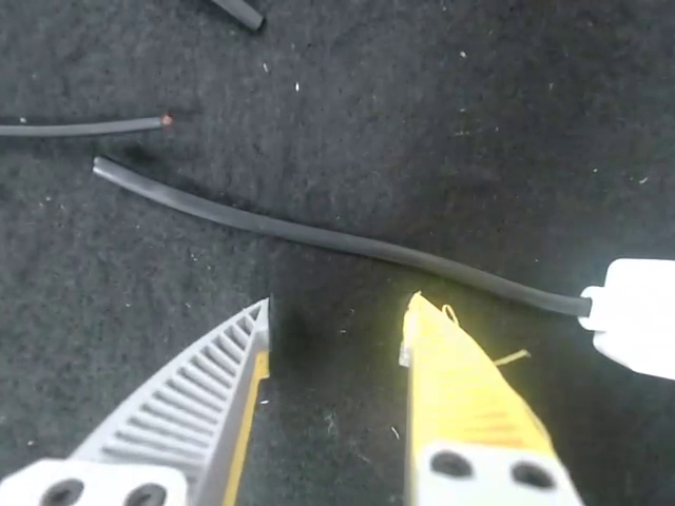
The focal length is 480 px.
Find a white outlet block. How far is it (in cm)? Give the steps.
Location: (639, 327)
Opposite edges: (626, 258), (626, 367)
Apparent size = 367 - 258 = 109 px
Real size ≈ 2.9 cm
Depth = focal length · real size / apparent size = 480 · 2.9 / 109 = 12.8 cm
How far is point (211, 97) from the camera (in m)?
0.125
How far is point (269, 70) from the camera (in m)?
0.125
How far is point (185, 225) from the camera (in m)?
0.128
